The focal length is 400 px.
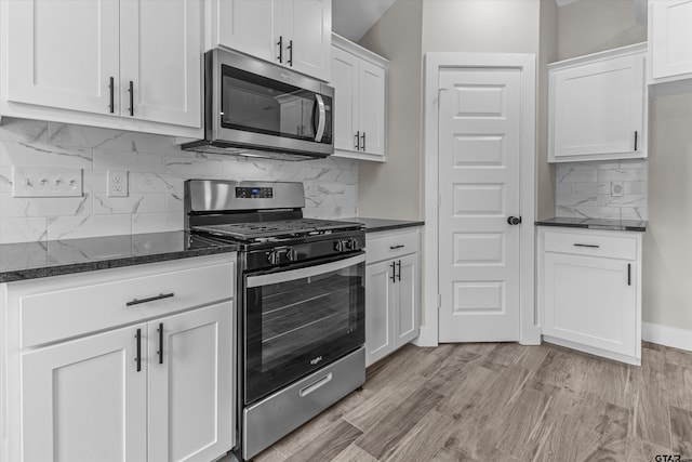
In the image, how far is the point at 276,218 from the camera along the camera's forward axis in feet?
8.23

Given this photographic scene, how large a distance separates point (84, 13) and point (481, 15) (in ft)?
8.65

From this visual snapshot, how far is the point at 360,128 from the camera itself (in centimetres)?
290

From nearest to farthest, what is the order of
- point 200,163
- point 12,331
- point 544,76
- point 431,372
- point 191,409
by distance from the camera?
1. point 12,331
2. point 191,409
3. point 200,163
4. point 431,372
5. point 544,76

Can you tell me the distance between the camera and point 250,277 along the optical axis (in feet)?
5.48

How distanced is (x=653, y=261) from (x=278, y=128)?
309cm

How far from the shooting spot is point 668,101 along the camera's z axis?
300 cm

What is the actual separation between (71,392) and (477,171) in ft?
8.99

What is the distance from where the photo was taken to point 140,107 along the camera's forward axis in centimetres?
164

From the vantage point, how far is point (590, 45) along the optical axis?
3.34 meters

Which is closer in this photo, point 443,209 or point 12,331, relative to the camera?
point 12,331

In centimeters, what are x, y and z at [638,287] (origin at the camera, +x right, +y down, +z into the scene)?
(195, 38, 264)

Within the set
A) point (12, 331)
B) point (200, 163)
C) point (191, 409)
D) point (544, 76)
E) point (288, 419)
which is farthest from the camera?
point (544, 76)

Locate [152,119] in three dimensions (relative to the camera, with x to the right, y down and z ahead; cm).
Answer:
(-82, -47, 168)

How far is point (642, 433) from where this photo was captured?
193 centimetres

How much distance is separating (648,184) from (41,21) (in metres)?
3.87

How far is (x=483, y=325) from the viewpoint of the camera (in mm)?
3074

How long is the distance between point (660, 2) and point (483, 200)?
159 centimetres

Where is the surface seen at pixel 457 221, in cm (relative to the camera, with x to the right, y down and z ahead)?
(86, -7, 304)

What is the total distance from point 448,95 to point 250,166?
1.60 metres

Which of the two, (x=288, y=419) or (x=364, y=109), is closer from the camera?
(x=288, y=419)

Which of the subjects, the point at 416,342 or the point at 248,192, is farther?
the point at 416,342

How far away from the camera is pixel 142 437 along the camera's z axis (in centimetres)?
141
